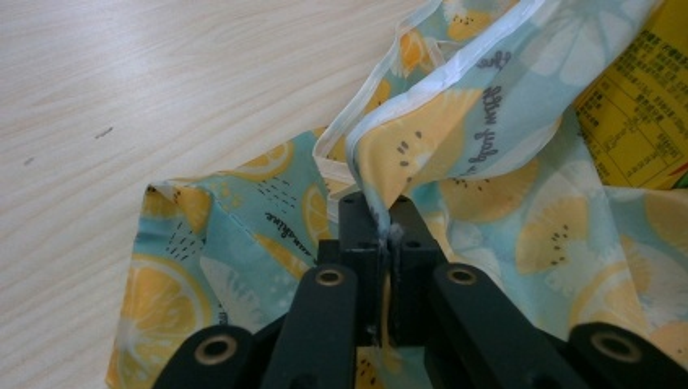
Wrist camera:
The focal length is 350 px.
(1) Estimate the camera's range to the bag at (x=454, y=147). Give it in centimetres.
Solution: 10.8 centimetres.
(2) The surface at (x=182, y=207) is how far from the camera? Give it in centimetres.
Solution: 14.6 centimetres.
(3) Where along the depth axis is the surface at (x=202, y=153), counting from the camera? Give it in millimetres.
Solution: 173 millimetres.
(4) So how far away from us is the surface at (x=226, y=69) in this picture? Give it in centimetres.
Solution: 20.2 centimetres.
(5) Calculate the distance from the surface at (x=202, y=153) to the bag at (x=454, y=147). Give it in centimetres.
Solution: 12.2 centimetres.
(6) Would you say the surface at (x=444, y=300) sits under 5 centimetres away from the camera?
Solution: No.
